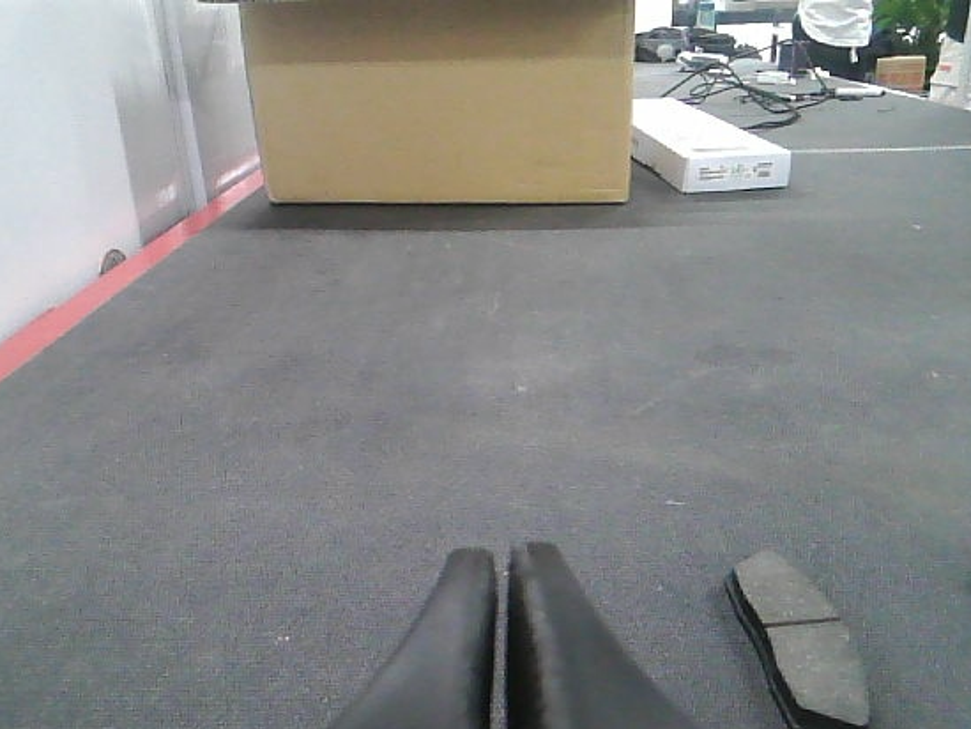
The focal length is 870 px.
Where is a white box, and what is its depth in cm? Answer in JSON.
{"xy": [697, 151], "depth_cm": 114.4}
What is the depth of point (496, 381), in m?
0.601
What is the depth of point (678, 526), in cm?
43.6
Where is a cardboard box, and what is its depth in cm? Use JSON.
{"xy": [478, 101], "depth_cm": 103.3}
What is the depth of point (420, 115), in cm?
104.4
